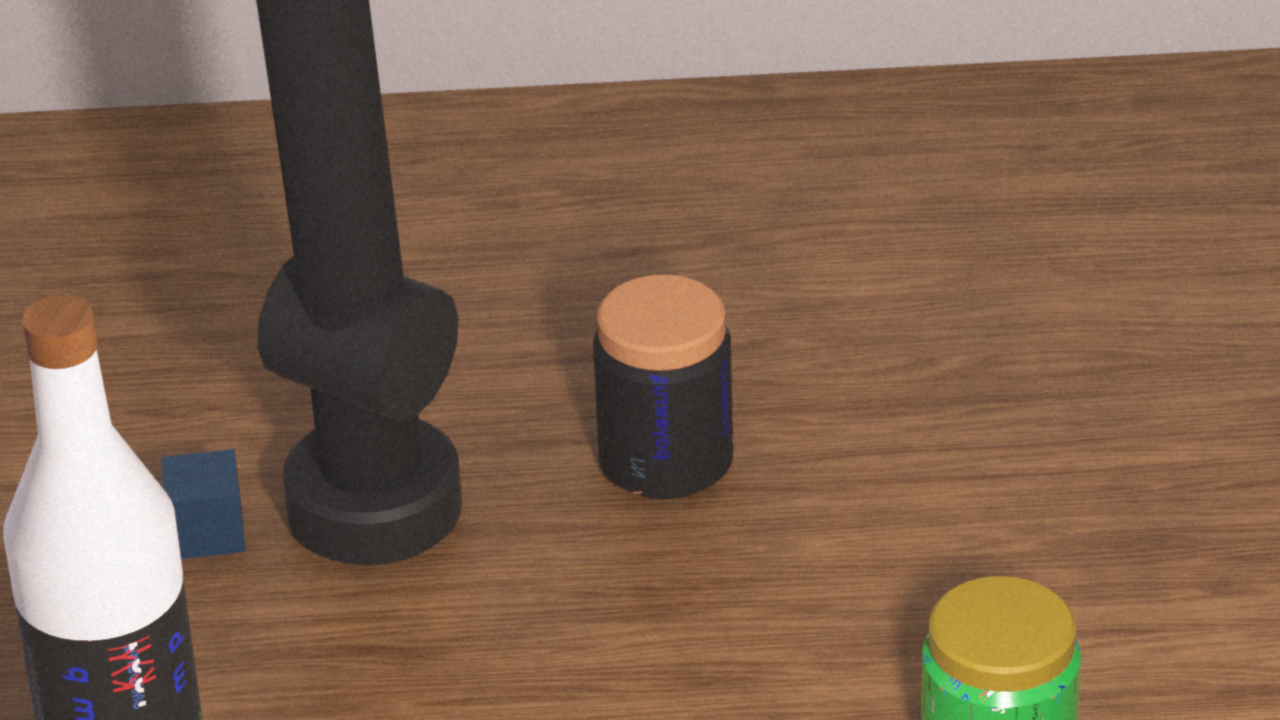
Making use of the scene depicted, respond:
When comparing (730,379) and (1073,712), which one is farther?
(730,379)

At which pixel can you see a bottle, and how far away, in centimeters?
(93, 547), 170.5 centimeters

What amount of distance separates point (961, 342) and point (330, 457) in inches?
14.46

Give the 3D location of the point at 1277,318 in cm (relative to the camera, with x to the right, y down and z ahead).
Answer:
(34.8, -2.3, 213.5)

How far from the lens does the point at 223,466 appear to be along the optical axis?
200.2cm

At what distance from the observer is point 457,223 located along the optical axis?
223.0 cm

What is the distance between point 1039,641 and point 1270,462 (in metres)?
0.299

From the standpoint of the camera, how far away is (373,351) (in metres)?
1.912

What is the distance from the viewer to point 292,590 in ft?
6.501

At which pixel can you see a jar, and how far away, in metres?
[663,387], 1.977 metres

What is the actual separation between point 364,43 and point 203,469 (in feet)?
0.934

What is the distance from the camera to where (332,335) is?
6.309 ft

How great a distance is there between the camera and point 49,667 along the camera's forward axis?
1.749 m

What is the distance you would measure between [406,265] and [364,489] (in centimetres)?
24.6

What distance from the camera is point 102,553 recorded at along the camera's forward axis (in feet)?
5.600

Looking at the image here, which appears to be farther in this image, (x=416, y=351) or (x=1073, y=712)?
(x=416, y=351)

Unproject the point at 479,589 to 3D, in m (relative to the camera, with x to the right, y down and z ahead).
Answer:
(-0.081, 0.116, 1.978)

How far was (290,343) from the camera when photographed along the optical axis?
1936mm

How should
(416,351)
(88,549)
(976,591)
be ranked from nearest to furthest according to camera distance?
(88,549) → (976,591) → (416,351)
